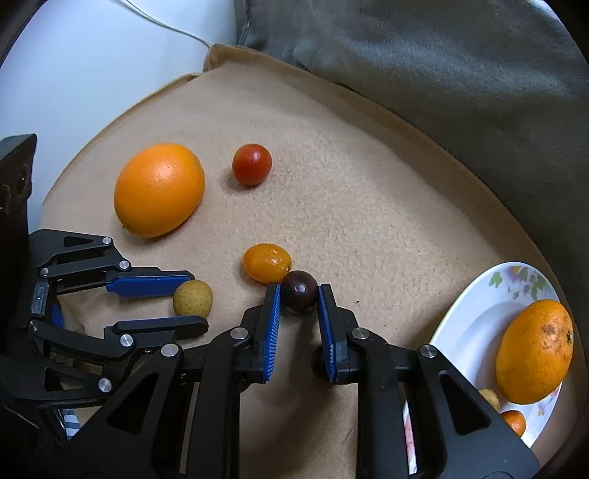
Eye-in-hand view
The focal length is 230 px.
In this photo, of the white flowered plate at (475, 317) and point (114, 200), the more distant one is point (114, 200).
The range from the camera to the small orange oval fruit at (267, 262) is 12.5 cm.
Of the two, point (330, 214) and point (110, 286), the farther is point (330, 214).
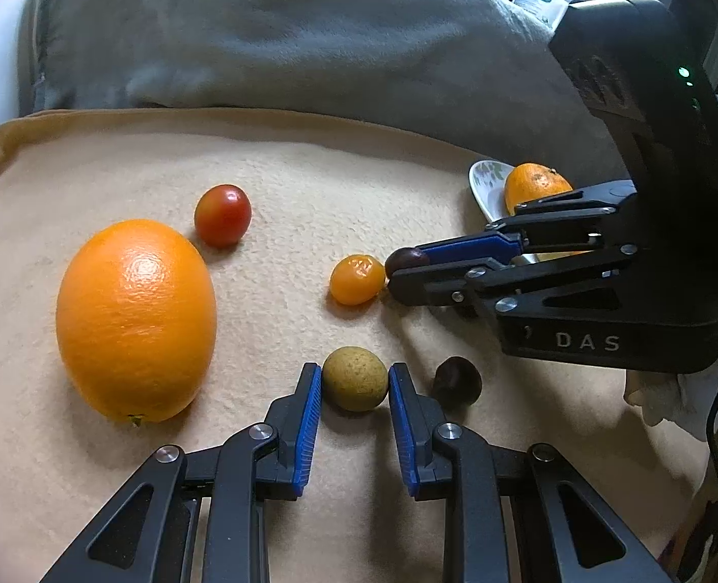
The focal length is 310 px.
In this photo, of the red cherry tomato at (223, 214) and the beige blanket at (285, 157), the more distant one is the beige blanket.
The range from the camera to the grey cushion at (311, 30) is 17.0 cm.
Of the two, point (419, 242) and point (340, 482), the farther is point (419, 242).
